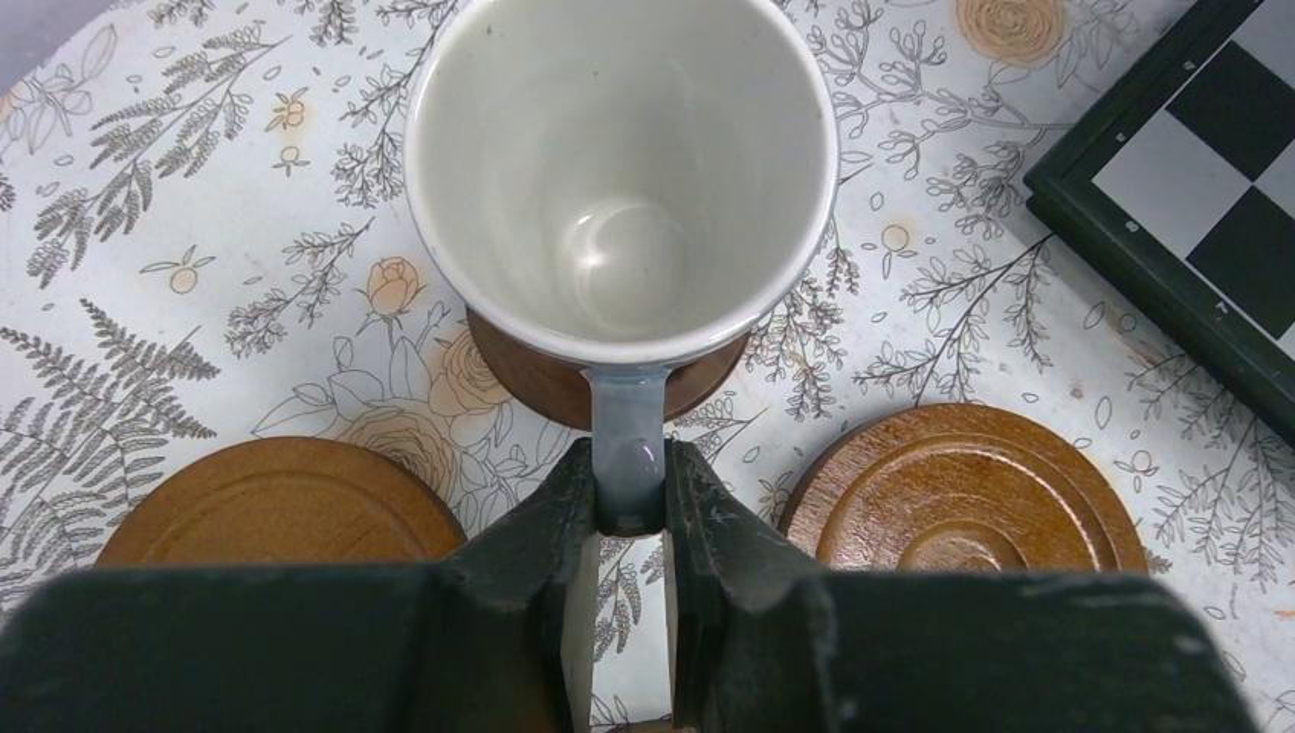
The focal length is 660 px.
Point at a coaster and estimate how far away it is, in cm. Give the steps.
Location: (950, 489)
Edges: (798, 486), (1111, 489)
Size in the image = √((1111 - 798)² + (489 - 486)²) = 313 px
Actual size ≈ 9.3 cm
Depth = focal length × actual size / size in the image = 660 × 9.3 / 313 = 19.6 cm
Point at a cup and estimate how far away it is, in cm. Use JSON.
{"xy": [622, 125], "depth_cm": 13.6}
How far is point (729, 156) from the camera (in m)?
0.129
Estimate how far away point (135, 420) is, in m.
0.197
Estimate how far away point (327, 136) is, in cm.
21.4
